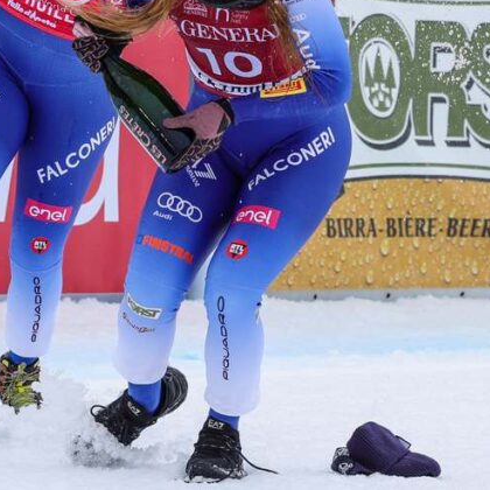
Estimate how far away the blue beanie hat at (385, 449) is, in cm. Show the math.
Edge pixels: (330, 463), (441, 468)
Physical size ≈ 28.6 cm
Apparent size = √((441 - 330)² + (468 - 463)²) = 111 px
Focal length ≈ 3300 px
Distance = focal length × physical size / apparent size = 3300 × 28.6 / 111 = 850.3 cm
